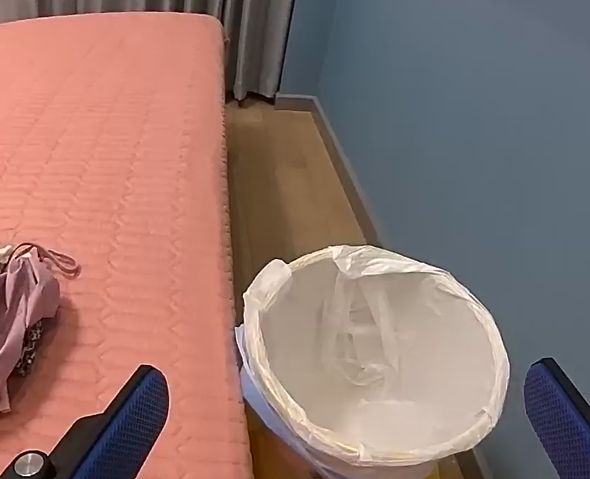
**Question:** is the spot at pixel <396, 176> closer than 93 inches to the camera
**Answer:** yes

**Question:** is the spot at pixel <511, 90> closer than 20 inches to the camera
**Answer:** no

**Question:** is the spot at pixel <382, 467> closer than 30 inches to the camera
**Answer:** yes

